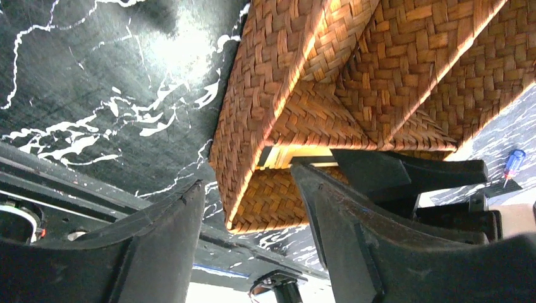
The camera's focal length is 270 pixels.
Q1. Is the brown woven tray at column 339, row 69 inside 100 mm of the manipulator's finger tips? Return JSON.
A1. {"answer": false}

